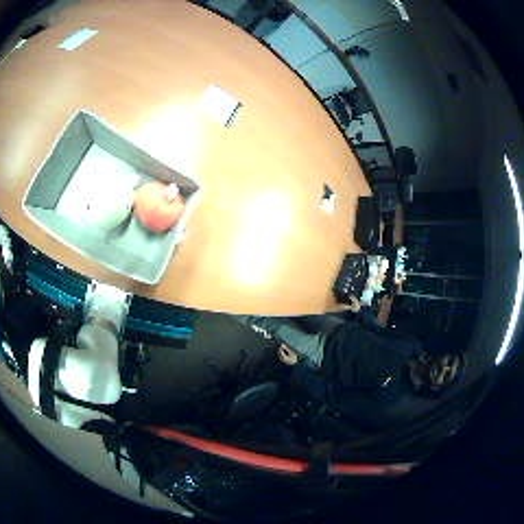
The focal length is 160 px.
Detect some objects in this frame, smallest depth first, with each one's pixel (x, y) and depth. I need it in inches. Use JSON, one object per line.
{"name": "red apple", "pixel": [158, 206], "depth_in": 13.7}
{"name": "white paper card", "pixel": [217, 103], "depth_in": 21.1}
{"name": "white paper card", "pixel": [328, 206], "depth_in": 36.5}
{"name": "black box", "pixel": [352, 278], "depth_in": 40.3}
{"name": "black box", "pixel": [367, 212], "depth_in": 44.1}
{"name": "office chair", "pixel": [348, 105], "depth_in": 79.5}

